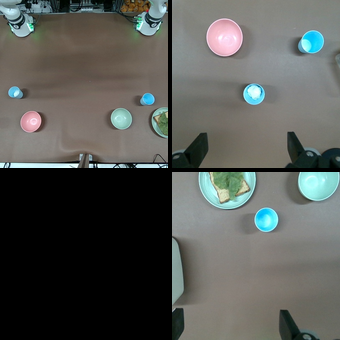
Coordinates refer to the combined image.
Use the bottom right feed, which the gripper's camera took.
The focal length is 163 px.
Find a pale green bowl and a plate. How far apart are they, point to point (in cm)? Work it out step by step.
Pale green bowl: at (317, 178), depth ≈ 57.5 cm
Plate: at (204, 188), depth ≈ 57.3 cm
Difference across the image ≈ 40.7 cm
Depth difference = 57.5 - 57.3 = 0.2 cm
Straight-line distance = √(difference across the image² + depth difference²) = √(40.7² + 0.2²) = 40.7 cm
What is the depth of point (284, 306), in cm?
68.0
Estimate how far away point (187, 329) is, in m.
0.701
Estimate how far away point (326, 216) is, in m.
0.611
